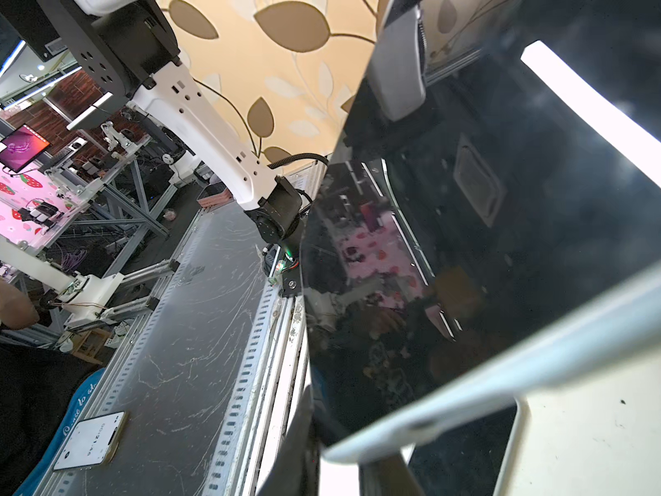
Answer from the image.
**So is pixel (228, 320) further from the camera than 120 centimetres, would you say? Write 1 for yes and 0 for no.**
0

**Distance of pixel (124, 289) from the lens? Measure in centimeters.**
91.3

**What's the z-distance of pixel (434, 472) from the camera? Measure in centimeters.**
26.1

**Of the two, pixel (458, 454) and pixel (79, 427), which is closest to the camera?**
pixel (458, 454)

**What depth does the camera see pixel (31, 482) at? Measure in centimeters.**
64.5

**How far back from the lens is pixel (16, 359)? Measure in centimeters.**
81.0

